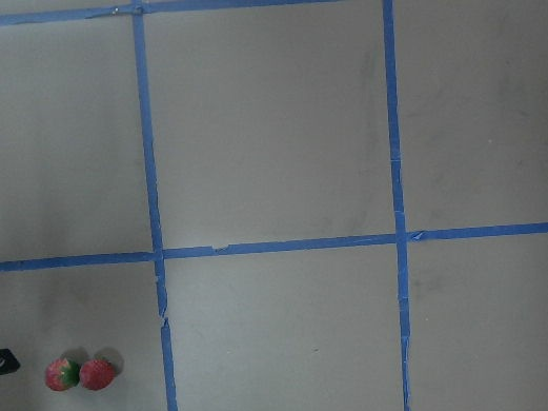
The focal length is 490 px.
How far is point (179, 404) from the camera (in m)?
0.50
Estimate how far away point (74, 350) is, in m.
0.49
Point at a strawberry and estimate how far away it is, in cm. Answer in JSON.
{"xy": [61, 374], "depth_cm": 47.0}
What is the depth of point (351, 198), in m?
0.49
